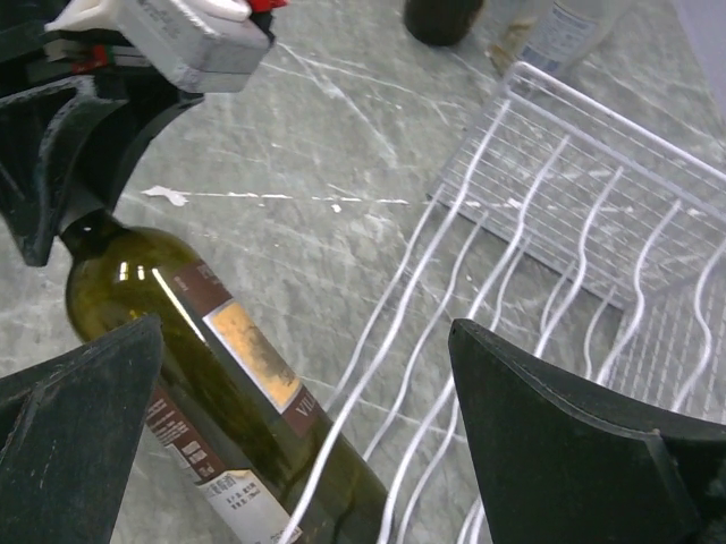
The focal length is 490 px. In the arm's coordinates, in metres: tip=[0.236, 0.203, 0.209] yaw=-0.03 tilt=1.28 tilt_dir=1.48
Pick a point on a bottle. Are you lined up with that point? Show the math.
Bottle: pixel (237, 419)
Going straight down, the gripper lands at: (271, 385)
Gap right in the picture ≈ -0.016 m
Gap up in the picture ≈ -0.015 m
Picture right, in the arm's axes = (cos(yaw), sin(yaw)) = (cos(-0.03), sin(-0.03)) = (1.000, -0.030)
Picture up, in the arm's axes = (-sin(yaw), cos(yaw)) = (0.030, 1.000)
Move = gap right · picture right + gap up · picture up = -0.016 · (1.000, -0.030) + (-0.015) · (0.030, 1.000) = (-0.016, -0.015) m
Target = tip + move = (0.236, 0.203) + (-0.016, -0.015) = (0.220, 0.188) m
Distance to move = √((-0.016)² + (-0.015)²) = 0.022 m
Lined up (within 0.02 m)? 0.022 ≥ 0.02, so no
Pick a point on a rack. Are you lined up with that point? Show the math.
Rack: pixel (702, 232)
Going straight down, the gripper lands at: (271, 385)
Gap right in the picture ≈ 0.278 m
Gap up in the picture ≈ 0.107 m
Picture right, in the arm's axes = (cos(yaw), sin(yaw)) = (cos(-0.03), sin(-0.03)) = (1.000, -0.030)
Picture up, in the arm's axes = (-sin(yaw), cos(yaw)) = (0.030, 1.000)
Move = gap right · picture right + gap up · picture up = 0.278 · (1.000, -0.030) + 0.107 · (0.030, 1.000) = (0.281, 0.099) m
Target = tip + move = (0.236, 0.203) + (0.281, 0.099) = (0.517, 0.302) m
Distance to move = √(0.281² + 0.099²) = 0.298 m
Lined up (within 0.02 m)? 0.298 ≥ 0.02, so no
